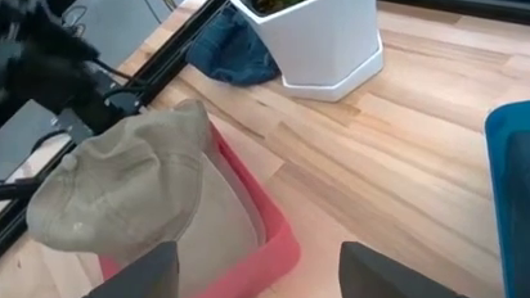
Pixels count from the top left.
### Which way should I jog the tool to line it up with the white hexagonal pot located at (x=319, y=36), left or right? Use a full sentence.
To line up with the white hexagonal pot located at (x=319, y=36), the gripper must shift right.

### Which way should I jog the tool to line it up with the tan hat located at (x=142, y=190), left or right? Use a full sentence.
To line up with the tan hat located at (x=142, y=190), the gripper must shift left.

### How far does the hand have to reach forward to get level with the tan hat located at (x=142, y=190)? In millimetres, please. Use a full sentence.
Measured along the approach axis, the fingertips are short of the tan hat located at (x=142, y=190) by 252 mm.

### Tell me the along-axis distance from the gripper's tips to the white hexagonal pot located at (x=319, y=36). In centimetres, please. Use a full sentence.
Looking down the gripper's axis, the fingertips are behind the white hexagonal pot located at (x=319, y=36) by 34.8 cm.

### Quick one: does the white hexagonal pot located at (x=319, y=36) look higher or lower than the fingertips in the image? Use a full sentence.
The white hexagonal pot located at (x=319, y=36) is higher in the image.

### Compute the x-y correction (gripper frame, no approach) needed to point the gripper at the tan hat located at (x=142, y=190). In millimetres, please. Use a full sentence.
The alignment correction needed for the tan hat located at (x=142, y=190) in the gripper's own frame is 83 mm to the left and 76 mm down.

